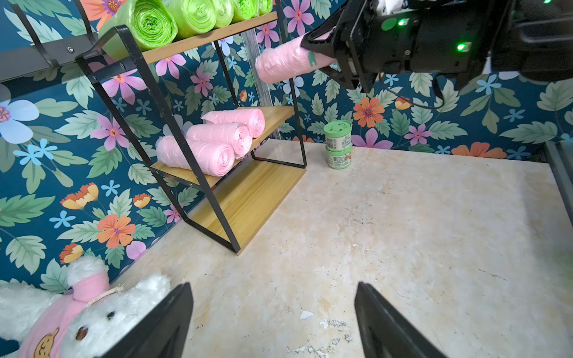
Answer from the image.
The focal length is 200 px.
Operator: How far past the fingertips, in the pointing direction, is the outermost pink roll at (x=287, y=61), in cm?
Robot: 24.9
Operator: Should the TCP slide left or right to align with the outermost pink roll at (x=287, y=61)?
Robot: right
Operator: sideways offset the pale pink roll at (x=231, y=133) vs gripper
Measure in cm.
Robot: left: 7.5
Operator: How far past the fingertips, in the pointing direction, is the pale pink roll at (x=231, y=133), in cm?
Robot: 26.6
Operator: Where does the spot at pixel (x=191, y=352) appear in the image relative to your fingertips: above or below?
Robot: below
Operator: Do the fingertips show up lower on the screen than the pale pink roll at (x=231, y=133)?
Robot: yes
